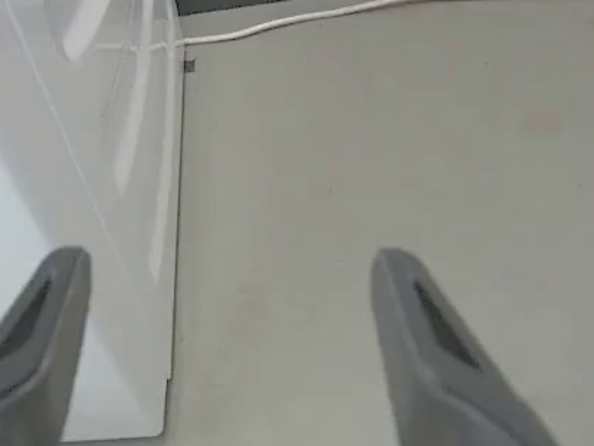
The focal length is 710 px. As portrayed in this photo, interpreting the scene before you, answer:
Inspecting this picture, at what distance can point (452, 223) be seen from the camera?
61.8cm

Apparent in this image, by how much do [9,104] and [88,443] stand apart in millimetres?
327

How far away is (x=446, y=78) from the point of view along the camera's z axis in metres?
0.726

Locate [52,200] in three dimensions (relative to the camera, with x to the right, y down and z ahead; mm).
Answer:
(-110, -10, 303)

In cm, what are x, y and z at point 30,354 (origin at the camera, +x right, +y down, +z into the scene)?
(-3.3, 1.6, 8.2)

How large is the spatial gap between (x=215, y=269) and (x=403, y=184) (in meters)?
0.186

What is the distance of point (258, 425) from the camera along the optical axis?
1.689 ft

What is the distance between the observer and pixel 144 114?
53.4cm

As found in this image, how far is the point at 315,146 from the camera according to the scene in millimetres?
687

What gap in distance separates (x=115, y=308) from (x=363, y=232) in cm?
27.9

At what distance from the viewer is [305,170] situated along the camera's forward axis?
0.669 m

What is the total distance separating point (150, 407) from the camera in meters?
0.455

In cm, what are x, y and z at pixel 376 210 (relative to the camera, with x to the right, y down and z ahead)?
(6.6, -1.1, 63.2)

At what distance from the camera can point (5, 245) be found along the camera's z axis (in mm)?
300

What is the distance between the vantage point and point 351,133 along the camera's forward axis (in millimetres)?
693

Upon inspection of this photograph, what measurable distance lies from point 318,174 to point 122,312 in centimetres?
29.7

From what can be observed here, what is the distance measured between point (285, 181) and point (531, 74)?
0.268 meters

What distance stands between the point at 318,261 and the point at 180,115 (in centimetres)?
23.6
